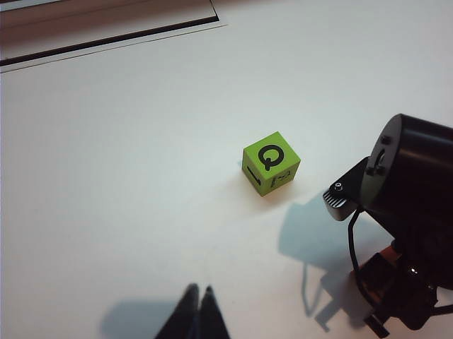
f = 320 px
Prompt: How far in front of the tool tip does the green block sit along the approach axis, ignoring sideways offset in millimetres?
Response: Around 279 mm to go.

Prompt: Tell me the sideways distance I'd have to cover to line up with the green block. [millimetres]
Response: About 54 mm to the right, I think.

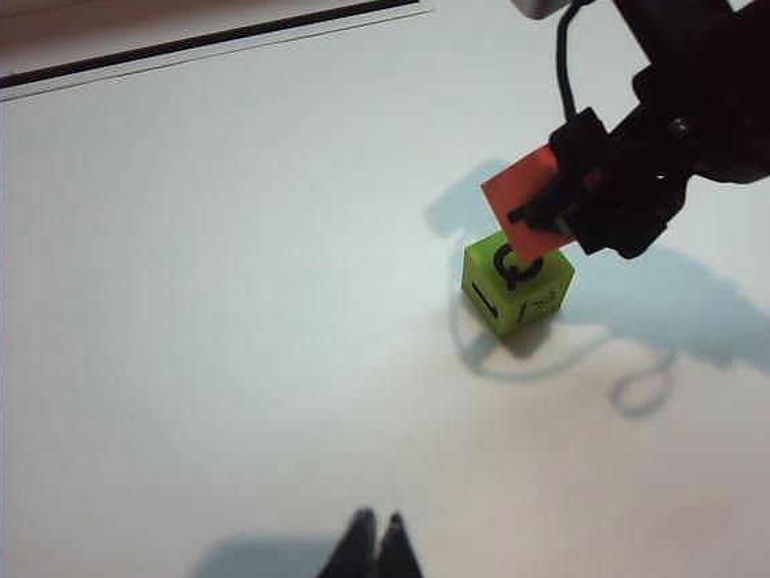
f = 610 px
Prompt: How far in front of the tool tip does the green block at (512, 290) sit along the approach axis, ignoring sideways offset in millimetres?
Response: Around 270 mm to go.

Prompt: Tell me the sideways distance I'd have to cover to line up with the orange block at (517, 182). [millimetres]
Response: About 48 mm to the right, I think.

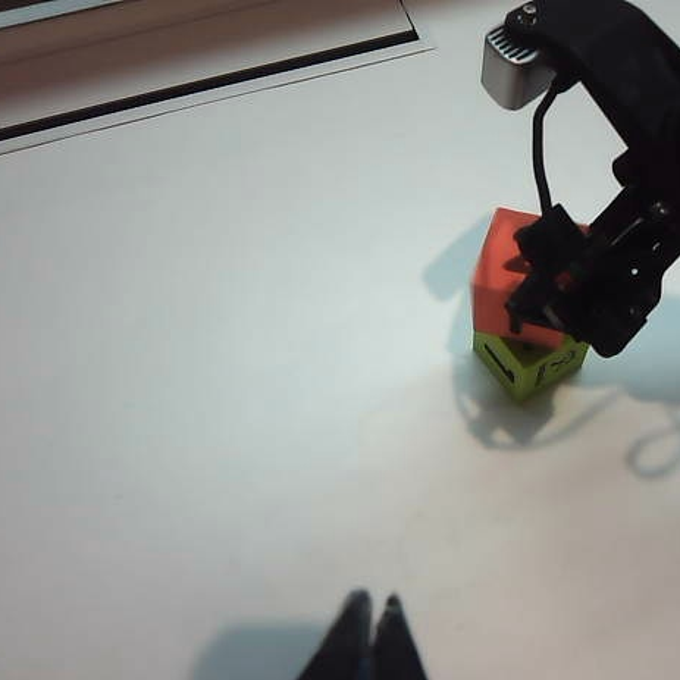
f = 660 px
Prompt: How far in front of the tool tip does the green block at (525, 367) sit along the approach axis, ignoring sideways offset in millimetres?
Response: Around 260 mm to go.

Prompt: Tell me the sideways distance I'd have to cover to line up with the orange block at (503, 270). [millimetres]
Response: About 39 mm to the right, I think.

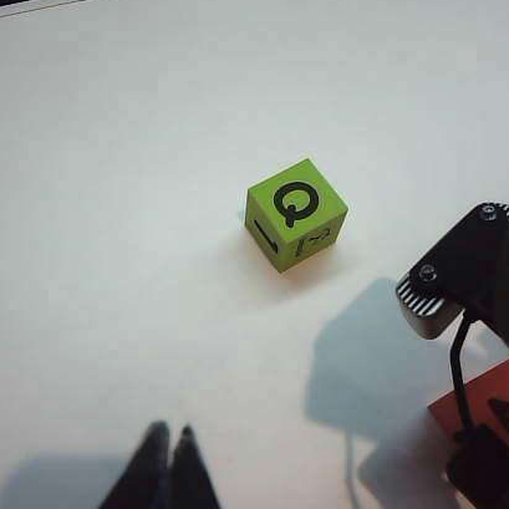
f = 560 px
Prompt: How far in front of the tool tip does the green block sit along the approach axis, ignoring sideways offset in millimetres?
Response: Around 279 mm to go.

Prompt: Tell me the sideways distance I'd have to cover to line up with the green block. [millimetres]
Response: About 54 mm to the right, I think.

